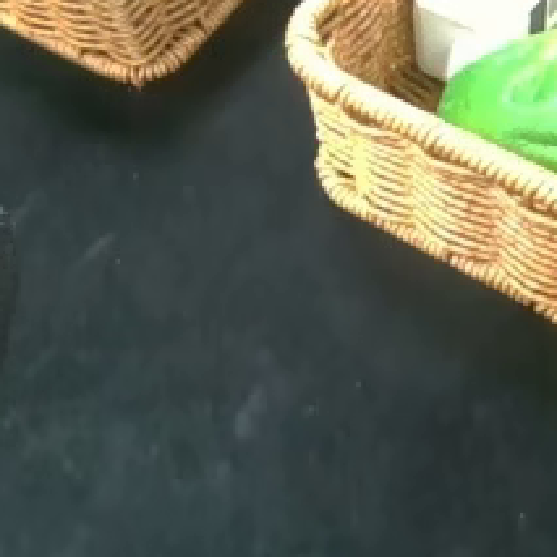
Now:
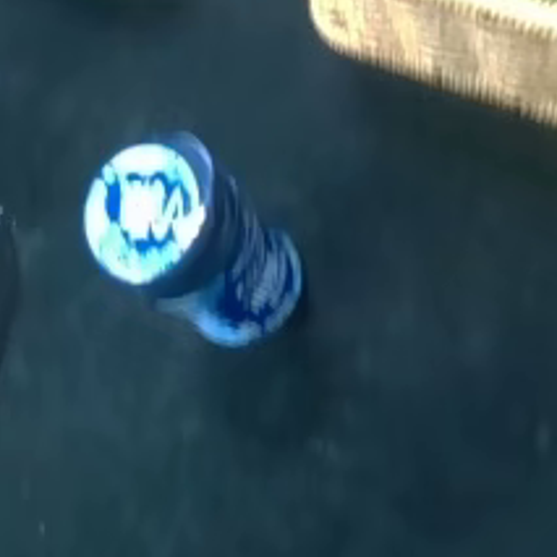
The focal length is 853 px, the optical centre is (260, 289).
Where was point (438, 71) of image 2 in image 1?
[448, 256]
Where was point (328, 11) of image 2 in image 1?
[338, 169]
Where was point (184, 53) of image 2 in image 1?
[170, 180]
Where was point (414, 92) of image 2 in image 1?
[419, 270]
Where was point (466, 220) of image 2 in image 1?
[462, 423]
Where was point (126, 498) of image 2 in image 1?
out of view
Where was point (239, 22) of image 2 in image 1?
[237, 160]
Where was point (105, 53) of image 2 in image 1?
[83, 164]
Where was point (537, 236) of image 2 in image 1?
[542, 456]
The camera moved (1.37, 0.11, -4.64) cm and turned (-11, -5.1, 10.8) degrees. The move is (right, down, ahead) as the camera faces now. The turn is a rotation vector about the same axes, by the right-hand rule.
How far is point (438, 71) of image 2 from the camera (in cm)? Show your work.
In image 1: (448, 256)
Lens distortion: small
Without the rotation = (448, 256) rotated by (11, 5.1, -10.8) degrees = (510, 42)
Parallax in x = 510 - 438 = 72 px
Pixels from centre = 510 - 260 = 250 px
Depth = (focal length · move right - pixels from centre · move ahead) / parallax = (853 · 1.37 - 250 · (-4.64)) / 72 = (1168.61 - (-1160)) / 72 = 2328.61 / 72 = 32.3 cm
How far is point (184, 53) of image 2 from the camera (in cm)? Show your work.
In image 1: (170, 180)
Lens distortion: small
Without the rotation = (170, 180) rotated by (11, 5.1, -10.8) degrees = (209, 22)
Parallax in y = 22 - 53 = -31 px
Pixels from centre = 22 - 289 = -267 px
Depth = (focal length · move down - pixels from centre · move ahead) / parallax = (853 · 0.11 - (-267) · (-4.64)) / (-31) = (93.83 - 1238.88) / (-31) = -1145.05 / (-31) = 36.9 cm
